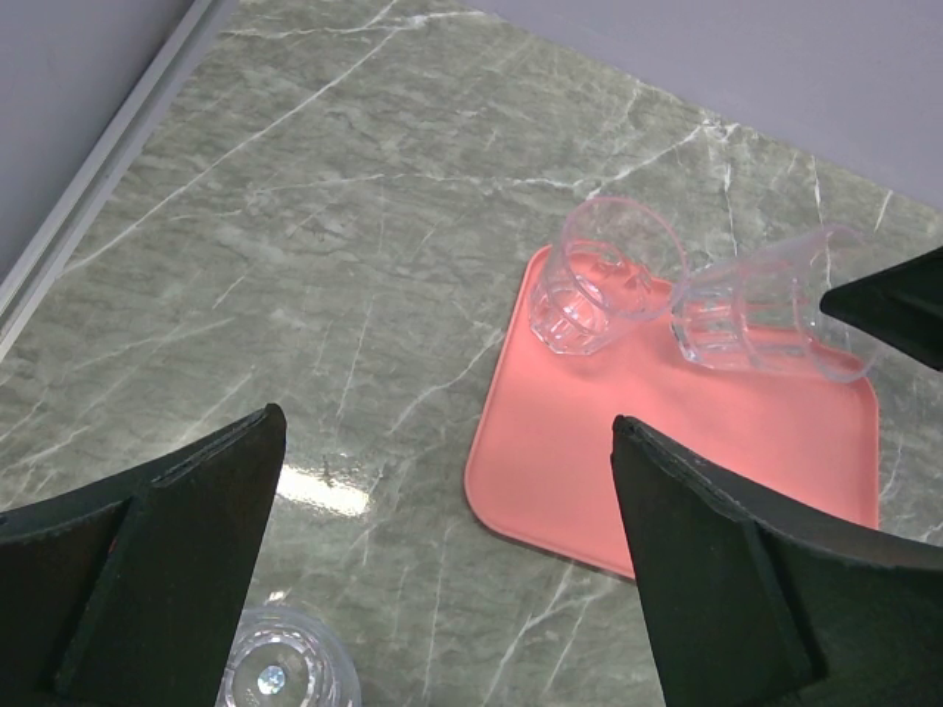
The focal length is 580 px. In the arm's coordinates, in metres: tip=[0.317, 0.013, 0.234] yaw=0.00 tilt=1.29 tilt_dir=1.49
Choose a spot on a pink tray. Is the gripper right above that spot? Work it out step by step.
Pink tray: at (800, 435)
Going straight down, the gripper lands at: (366, 525)
Offset right in the image ≈ 0.325 m
Offset up in the image ≈ 0.078 m
Image right, in the arm's axes = (cos(yaw), sin(yaw)) = (cos(0.00), sin(0.00)) = (1.000, 0.000)
Image up, in the arm's axes = (-sin(yaw), cos(yaw)) = (0.000, 1.000)
Move = offset right · image right + offset up · image up = 0.325 · (1.000, 0.000) + 0.078 · (0.000, 1.000) = (0.325, 0.078) m
Target = tip + move = (0.317, 0.013) + (0.325, 0.078) = (0.642, 0.091) m
Length of the move = √(0.325² + 0.078²) = 0.334 m
Lined up (within 0.02 m)? 0.334 ≥ 0.02, so no
